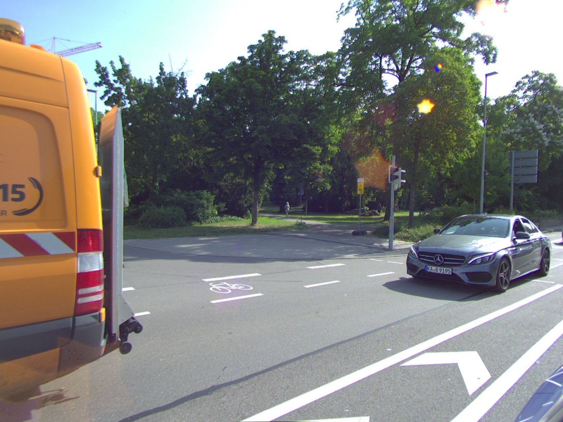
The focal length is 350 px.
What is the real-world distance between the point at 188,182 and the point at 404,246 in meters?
18.8

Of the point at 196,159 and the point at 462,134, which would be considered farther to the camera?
the point at 196,159

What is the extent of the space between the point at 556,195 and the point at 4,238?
48814 millimetres

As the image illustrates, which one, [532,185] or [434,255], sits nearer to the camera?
[434,255]

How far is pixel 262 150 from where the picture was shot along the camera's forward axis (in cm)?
1804

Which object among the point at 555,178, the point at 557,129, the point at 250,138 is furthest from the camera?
the point at 555,178

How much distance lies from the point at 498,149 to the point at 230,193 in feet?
63.8

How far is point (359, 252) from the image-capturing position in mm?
11926

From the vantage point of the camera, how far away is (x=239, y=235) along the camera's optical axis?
17217mm

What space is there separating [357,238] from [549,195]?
114 ft

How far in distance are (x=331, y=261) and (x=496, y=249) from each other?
4.49 m

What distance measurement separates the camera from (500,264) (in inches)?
256

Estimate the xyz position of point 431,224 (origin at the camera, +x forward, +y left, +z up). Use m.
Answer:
(18.06, -7.67, -0.66)

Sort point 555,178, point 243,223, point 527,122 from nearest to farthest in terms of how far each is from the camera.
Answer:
point 243,223 → point 527,122 → point 555,178

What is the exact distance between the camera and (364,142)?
2579 cm

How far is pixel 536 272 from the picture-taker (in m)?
8.60

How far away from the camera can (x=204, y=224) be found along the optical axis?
71.5 ft

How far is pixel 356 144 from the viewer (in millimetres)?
25687

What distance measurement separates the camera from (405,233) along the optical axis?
17.2m

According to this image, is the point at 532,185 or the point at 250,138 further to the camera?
the point at 532,185

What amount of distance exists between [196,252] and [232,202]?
15.9 meters

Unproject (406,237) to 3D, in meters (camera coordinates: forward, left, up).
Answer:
(16.57, -5.86, -1.22)

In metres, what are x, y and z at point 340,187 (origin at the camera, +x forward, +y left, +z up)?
(55.33, -9.28, 3.50)
